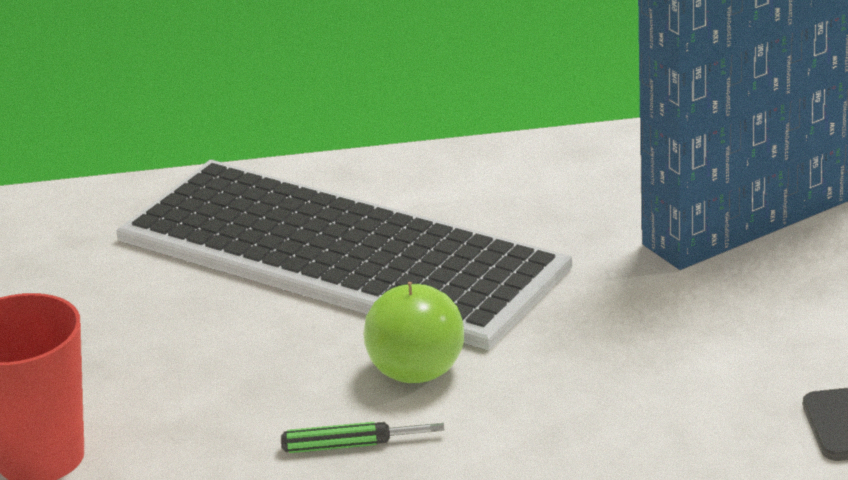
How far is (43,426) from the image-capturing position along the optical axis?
148.8 cm

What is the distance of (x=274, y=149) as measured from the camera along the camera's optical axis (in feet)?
12.085

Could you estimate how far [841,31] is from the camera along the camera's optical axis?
168.4 centimetres

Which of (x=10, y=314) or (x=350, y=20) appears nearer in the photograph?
(x=10, y=314)

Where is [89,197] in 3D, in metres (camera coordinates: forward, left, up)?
(1.861, 0.288, 0.037)

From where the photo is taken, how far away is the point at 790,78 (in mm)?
1676

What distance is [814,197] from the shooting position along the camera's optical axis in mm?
1749

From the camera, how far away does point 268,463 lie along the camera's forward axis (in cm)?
152.2

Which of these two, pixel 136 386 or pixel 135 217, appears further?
pixel 135 217

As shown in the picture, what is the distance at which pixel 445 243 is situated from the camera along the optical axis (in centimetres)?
172.6

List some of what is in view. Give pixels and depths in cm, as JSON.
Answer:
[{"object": "keyboard", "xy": [342, 247], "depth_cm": 173.1}]

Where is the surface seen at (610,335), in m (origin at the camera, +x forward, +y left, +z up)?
(1.631, -0.141, -0.072)

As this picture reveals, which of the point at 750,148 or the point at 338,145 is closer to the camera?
the point at 750,148

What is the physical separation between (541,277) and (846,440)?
297mm

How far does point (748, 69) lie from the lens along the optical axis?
1.647 m

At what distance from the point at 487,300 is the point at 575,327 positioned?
70mm

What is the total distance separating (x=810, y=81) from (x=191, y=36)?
2520mm

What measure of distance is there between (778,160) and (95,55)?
98.95 inches
